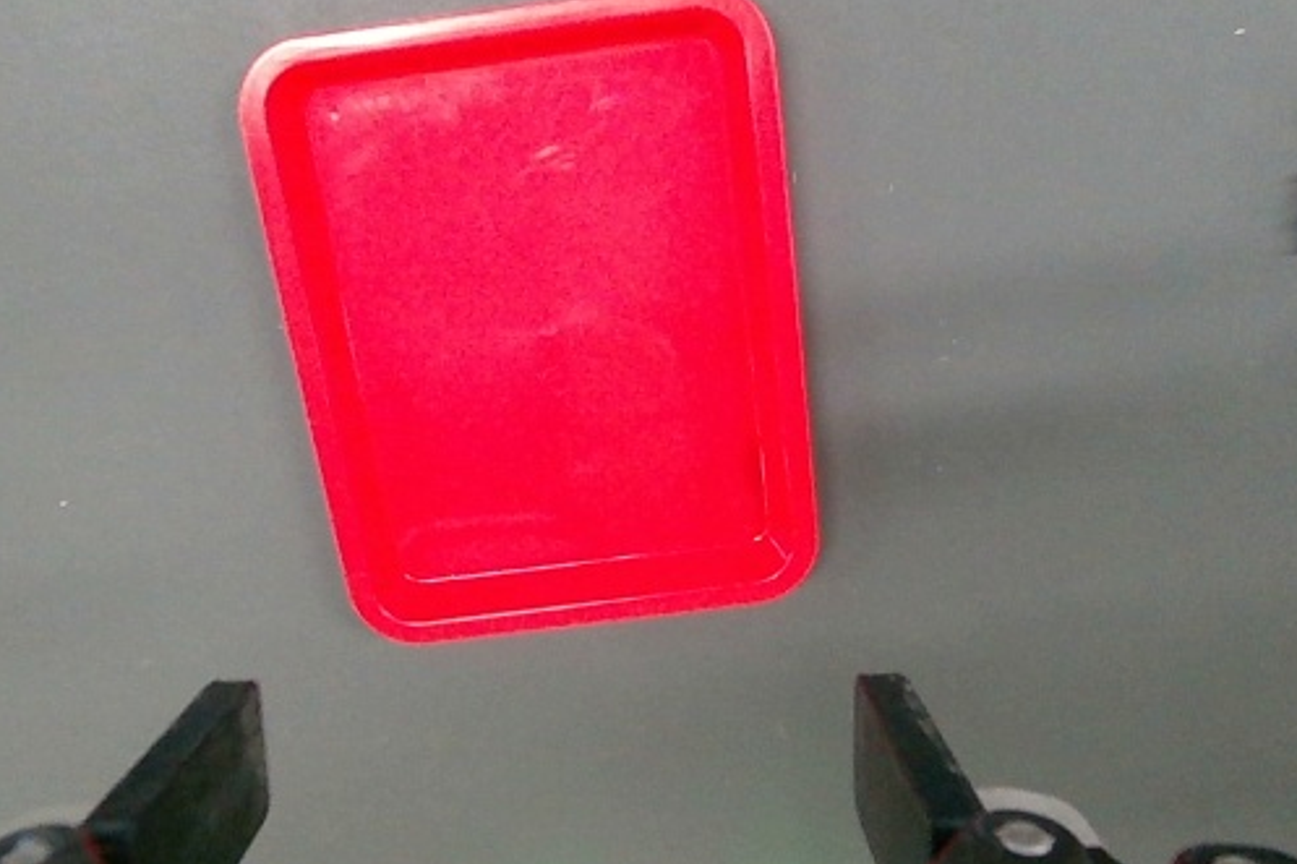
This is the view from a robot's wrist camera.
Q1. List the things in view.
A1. Red tray, two dark gripper fingers, grey surface

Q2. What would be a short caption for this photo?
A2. Gripper above an empty red tray

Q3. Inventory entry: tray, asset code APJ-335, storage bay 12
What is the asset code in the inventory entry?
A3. APJ-335

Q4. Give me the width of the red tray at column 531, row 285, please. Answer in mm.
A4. Around 269 mm, I'd say.

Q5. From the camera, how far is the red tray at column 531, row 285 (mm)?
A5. Somewhere near 548 mm.

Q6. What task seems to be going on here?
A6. Possibly reaching for a tray

